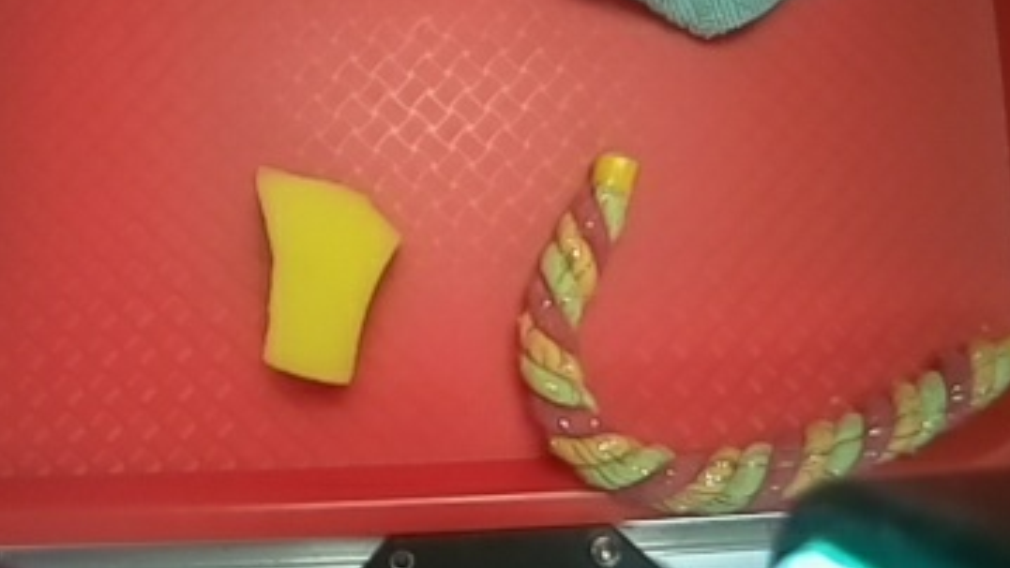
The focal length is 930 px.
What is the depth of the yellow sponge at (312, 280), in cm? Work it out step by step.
Physical span: about 5.8 cm
Edges: (293, 375), (333, 185)
Span in pixels = sqrt((333 - 293)^2 + (375 - 185)^2) = 194 px
Distance from the camera = focal length * physical span / span in pixels = 930 * 5.8 / 194 = 27.8 cm
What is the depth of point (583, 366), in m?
0.28
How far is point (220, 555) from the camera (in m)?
0.28
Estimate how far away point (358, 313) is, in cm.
27.6
